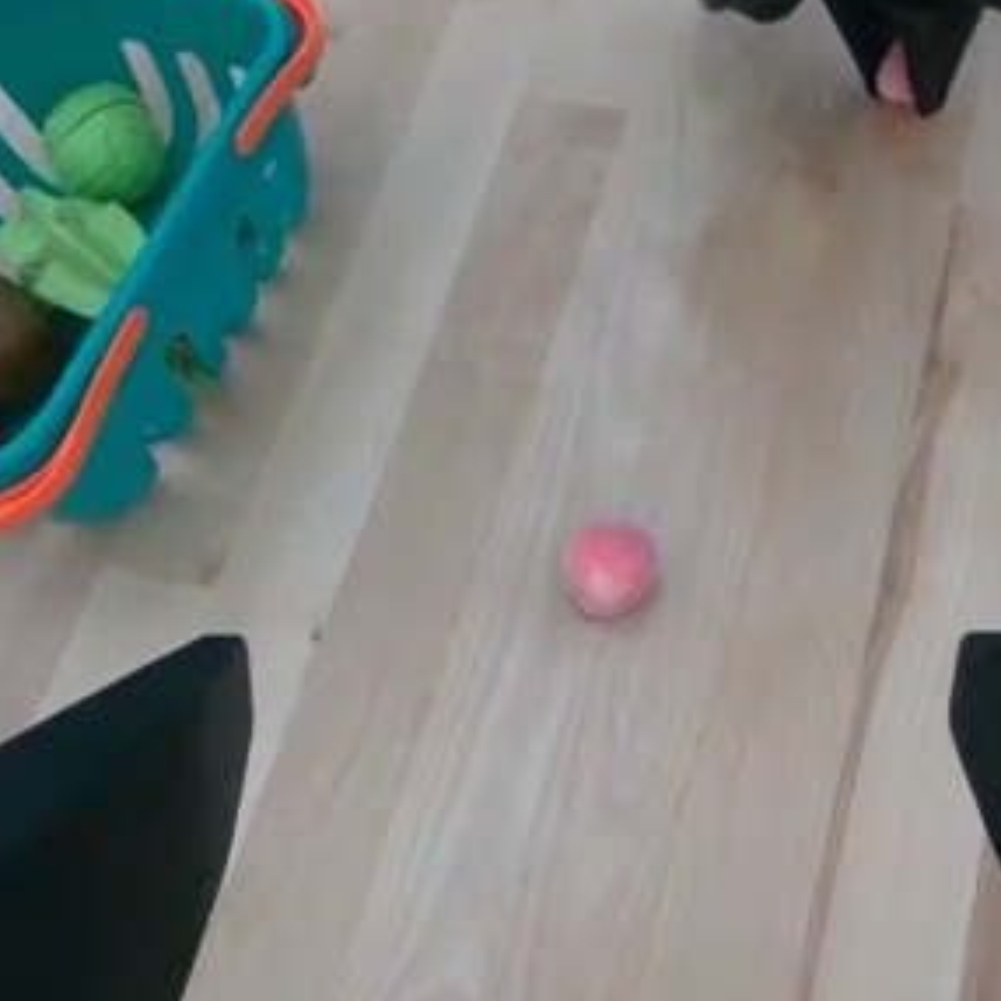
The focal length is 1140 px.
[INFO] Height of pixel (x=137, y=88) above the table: 2.7 cm.
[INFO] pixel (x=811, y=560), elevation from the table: 0.0 cm.
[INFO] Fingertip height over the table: 28.2 cm.
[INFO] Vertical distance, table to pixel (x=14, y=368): 3.3 cm.
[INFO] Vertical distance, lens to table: 39.1 cm.
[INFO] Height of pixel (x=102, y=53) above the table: 4.6 cm.
